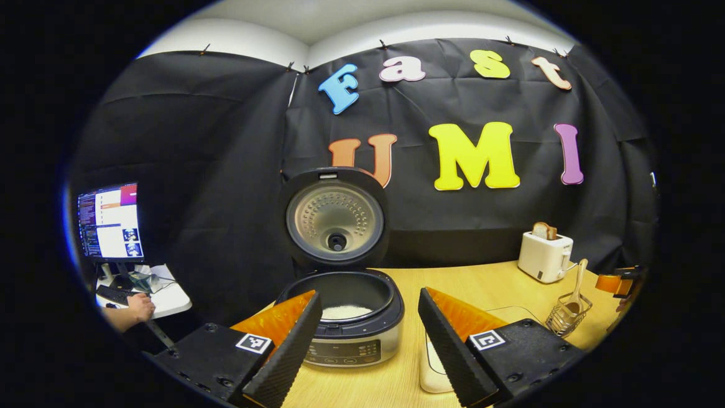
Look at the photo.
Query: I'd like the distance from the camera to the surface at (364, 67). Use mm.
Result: Its depth is about 797 millimeters.
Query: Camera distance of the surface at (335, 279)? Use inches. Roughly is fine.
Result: Roughly 15 inches.
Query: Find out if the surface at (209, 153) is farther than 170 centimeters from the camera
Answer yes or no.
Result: No
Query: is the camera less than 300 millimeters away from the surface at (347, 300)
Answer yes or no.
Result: No
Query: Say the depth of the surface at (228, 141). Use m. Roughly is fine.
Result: 0.74 meters.
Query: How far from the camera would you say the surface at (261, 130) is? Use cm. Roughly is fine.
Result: I'd say 86 centimeters.
